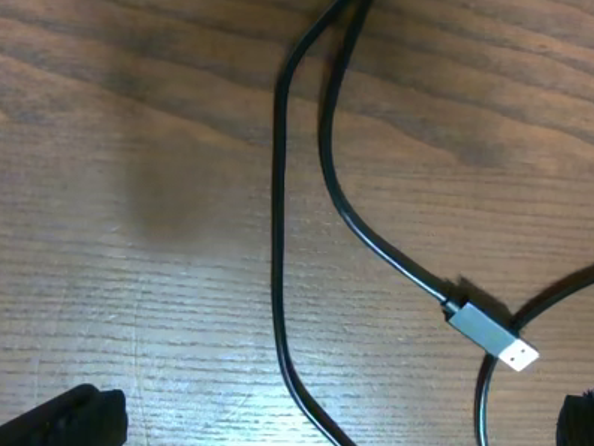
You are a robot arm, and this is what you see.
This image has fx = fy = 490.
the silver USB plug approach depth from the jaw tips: 3.7 in.
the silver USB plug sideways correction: Right by 2.4 in.
